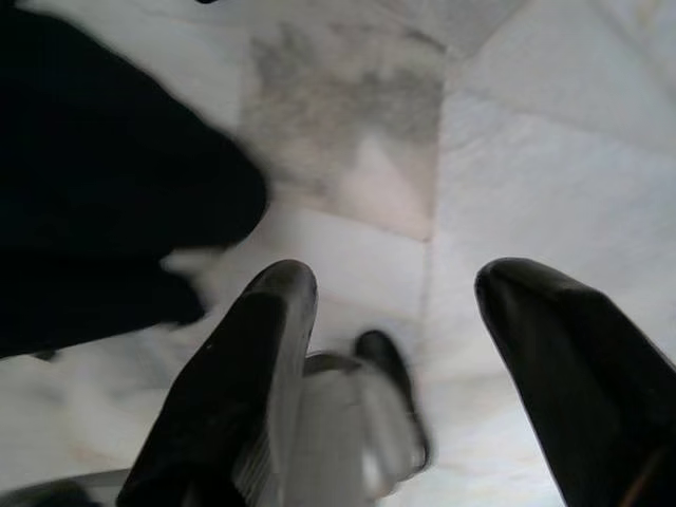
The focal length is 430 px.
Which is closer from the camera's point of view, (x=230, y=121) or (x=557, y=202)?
(x=557, y=202)

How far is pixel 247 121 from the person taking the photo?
2.167ft

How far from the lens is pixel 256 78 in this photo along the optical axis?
2.186ft

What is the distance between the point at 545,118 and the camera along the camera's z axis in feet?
1.95

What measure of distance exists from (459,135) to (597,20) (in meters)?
0.25

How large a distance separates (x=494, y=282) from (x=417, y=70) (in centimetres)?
60.2

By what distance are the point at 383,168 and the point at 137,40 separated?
1.688 ft

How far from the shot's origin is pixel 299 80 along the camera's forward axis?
653mm

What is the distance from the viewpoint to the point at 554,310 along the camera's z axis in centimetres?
7.1

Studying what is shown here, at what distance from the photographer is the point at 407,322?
594mm

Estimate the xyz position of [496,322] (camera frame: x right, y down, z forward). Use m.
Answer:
(0.034, 0.016, 0.092)

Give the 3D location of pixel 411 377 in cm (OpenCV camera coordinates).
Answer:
(9.9, 18.1, 58.7)

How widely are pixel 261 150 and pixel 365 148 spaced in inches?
6.33

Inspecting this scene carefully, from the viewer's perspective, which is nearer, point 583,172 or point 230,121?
point 583,172

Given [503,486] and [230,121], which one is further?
[230,121]

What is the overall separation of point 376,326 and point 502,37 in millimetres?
454

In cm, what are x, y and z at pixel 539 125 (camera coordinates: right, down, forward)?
(28.0, -17.0, 59.5)

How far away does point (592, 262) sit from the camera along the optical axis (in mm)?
570

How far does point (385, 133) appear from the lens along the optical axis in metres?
0.62

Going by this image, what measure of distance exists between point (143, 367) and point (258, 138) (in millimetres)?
405

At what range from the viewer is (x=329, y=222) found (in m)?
0.62
